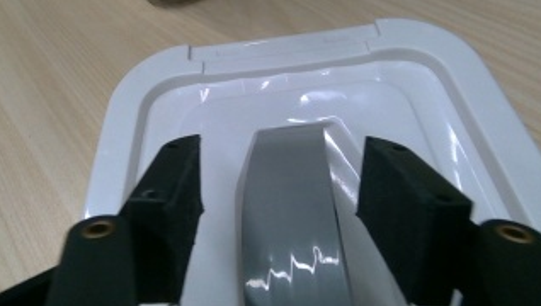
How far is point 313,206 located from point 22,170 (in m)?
0.140

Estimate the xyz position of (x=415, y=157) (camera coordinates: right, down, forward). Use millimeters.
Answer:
(33, 1, 88)

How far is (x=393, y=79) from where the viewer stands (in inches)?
6.91

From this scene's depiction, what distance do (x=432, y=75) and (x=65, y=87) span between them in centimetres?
18.4

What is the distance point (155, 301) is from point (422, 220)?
0.055 metres

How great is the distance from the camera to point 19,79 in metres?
0.193

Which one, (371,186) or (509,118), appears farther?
(509,118)

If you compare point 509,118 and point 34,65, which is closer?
point 509,118

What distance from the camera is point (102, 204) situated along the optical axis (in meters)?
0.136

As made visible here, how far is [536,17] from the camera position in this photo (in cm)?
18.9

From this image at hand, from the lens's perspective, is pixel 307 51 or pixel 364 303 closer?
pixel 364 303

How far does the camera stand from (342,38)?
18.9 centimetres

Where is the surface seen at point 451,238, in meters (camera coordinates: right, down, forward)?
(0.033, 0.016, 0.071)

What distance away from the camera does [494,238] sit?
0.067 meters

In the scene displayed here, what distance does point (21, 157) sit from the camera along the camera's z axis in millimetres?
165

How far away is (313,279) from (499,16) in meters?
0.178

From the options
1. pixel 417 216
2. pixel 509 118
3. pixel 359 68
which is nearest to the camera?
pixel 417 216

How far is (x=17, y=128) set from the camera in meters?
0.175

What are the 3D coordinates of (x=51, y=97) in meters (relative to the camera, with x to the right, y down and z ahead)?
(-0.114, -0.029, 0.184)

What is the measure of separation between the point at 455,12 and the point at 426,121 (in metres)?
0.075

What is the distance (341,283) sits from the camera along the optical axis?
0.285 feet

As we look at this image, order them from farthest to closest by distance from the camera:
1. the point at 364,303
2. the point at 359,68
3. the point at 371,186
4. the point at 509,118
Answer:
the point at 359,68
the point at 509,118
the point at 364,303
the point at 371,186

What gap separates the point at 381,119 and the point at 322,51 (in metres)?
0.047
